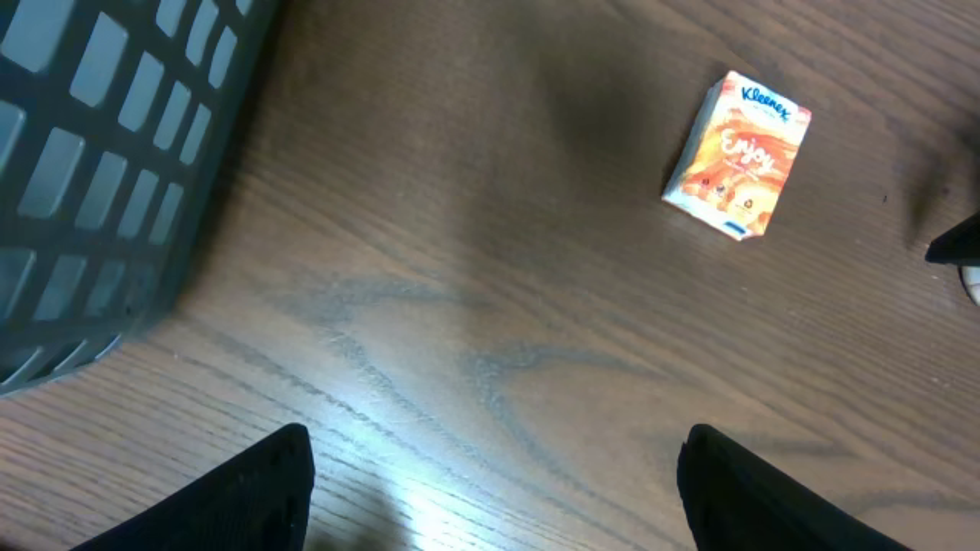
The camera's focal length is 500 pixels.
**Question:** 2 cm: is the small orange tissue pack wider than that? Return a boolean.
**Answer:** True

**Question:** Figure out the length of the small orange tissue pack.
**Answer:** 7.5 cm.

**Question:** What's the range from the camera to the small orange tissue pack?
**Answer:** 24.8 cm.

